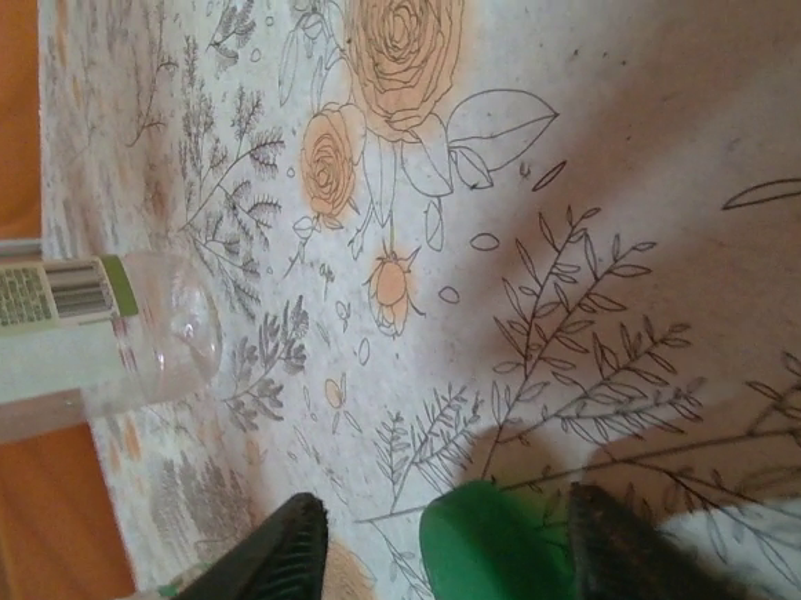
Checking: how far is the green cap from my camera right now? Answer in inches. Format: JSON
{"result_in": 3.7}
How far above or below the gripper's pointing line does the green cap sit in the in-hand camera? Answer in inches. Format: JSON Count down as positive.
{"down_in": 0.5}
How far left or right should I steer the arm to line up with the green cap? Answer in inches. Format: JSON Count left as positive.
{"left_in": -0.4}
